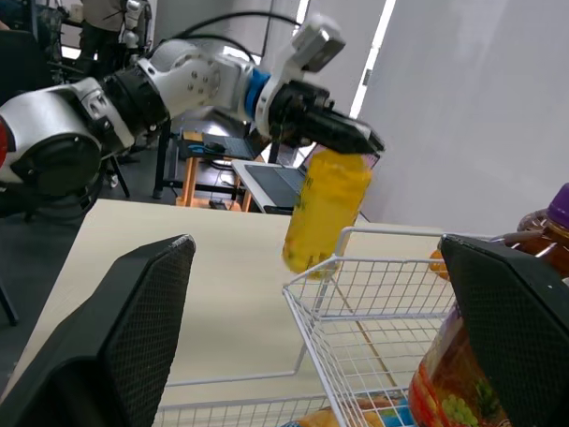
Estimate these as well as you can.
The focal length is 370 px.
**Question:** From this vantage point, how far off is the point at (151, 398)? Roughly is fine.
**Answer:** Roughly 7 centimeters from the viewpoint.

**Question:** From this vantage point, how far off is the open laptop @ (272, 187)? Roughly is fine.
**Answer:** Roughly 117 centimeters from the viewpoint.

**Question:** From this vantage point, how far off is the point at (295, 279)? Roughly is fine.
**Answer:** Roughly 26 centimeters from the viewpoint.

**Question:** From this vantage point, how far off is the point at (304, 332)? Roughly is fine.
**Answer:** Roughly 22 centimeters from the viewpoint.

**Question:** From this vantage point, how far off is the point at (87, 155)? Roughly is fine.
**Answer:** Roughly 31 centimeters from the viewpoint.

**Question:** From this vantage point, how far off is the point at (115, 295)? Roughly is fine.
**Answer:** Roughly 7 centimeters from the viewpoint.

